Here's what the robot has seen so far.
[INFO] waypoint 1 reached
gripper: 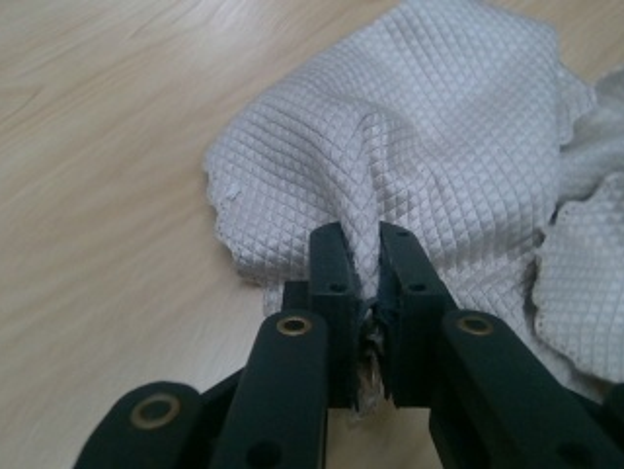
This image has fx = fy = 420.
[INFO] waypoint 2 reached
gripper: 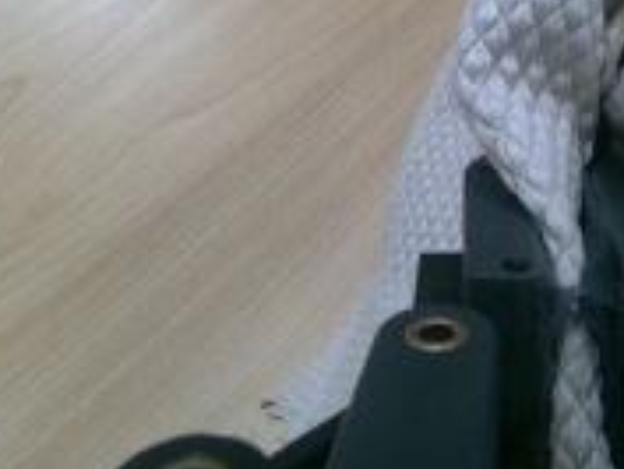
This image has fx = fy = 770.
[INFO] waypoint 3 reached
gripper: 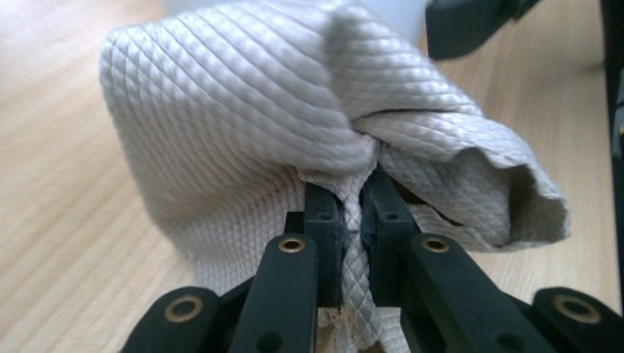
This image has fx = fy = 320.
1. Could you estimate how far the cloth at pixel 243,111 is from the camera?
approx. 0.075 m
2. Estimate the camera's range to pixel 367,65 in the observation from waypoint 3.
approx. 0.076 m
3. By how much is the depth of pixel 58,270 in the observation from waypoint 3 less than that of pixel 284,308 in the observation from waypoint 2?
0.070 m
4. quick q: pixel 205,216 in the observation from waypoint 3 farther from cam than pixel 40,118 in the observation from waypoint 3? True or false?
false
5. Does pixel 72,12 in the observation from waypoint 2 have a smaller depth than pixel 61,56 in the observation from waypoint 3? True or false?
false
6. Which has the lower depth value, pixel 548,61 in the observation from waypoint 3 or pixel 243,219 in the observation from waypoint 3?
pixel 243,219 in the observation from waypoint 3
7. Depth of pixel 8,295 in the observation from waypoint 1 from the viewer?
approx. 0.114 m
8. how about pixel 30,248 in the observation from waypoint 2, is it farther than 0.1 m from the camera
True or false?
true
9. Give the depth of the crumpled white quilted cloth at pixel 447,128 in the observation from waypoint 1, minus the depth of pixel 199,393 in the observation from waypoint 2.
-0.091 m
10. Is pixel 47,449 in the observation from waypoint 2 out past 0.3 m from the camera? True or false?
false
